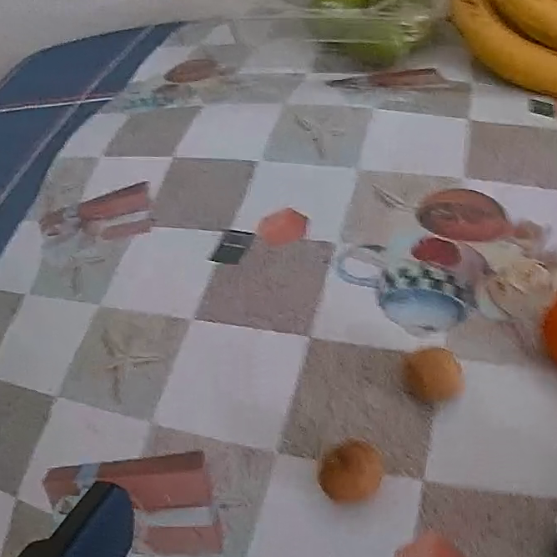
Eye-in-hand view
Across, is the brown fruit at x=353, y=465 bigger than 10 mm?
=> Yes
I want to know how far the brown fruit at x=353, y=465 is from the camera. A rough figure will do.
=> 20 cm
